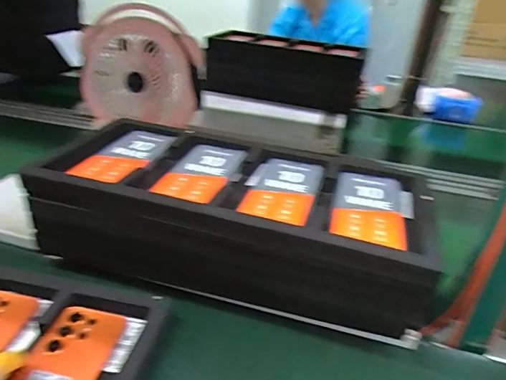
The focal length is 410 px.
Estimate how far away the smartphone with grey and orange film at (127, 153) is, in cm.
58.3
